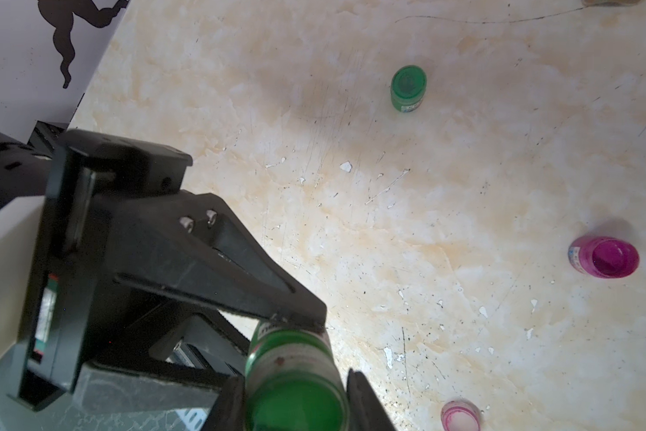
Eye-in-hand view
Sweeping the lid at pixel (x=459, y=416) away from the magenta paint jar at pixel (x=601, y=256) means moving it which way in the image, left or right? left
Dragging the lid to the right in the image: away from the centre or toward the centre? away from the centre
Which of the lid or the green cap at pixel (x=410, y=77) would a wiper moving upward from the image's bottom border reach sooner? the lid
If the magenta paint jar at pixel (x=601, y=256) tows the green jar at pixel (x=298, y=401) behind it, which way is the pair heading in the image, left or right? right
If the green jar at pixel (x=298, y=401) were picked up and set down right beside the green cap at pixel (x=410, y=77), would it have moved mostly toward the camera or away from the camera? away from the camera
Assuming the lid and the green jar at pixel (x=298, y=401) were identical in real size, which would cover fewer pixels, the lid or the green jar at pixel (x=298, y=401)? the lid
